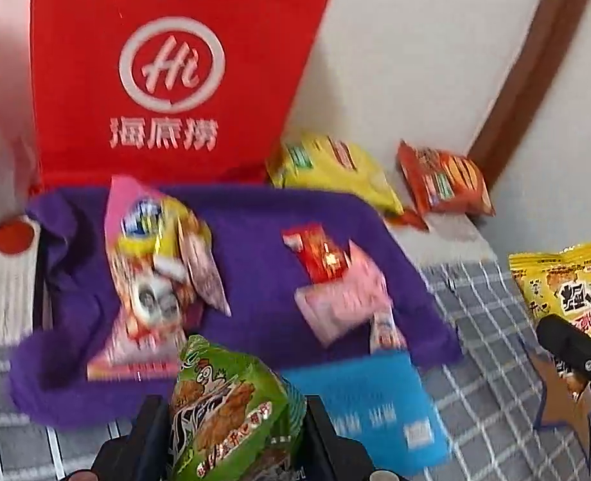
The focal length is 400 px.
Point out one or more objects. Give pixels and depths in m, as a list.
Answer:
- green snack packet [227, 457]: 0.078 m
- purple cloth [259, 238]: 0.387 m
- flat blue packet [374, 412]: 0.225 m
- red paper bag [175, 52]: 0.279 m

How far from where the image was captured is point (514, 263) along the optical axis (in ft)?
0.68

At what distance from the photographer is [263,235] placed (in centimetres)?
39.4

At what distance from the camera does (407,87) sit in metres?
0.55

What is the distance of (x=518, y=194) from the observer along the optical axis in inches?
25.62

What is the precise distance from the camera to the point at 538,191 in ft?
2.01

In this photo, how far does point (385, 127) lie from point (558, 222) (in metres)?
0.34

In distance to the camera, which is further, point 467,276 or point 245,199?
point 467,276

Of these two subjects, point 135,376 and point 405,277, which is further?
point 405,277

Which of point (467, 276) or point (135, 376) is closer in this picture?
point (135, 376)

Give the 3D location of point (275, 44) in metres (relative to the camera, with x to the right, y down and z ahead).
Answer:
(-0.011, -0.165, 0.303)

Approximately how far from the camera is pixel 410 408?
0.776 feet

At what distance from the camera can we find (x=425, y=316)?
1.144ft

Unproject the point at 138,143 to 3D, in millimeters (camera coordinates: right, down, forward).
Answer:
(-135, -90, 324)

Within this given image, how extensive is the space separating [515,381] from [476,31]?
499 mm

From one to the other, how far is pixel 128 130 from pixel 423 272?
1.117 feet

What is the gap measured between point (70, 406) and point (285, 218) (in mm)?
284

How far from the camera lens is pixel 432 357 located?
0.33 metres
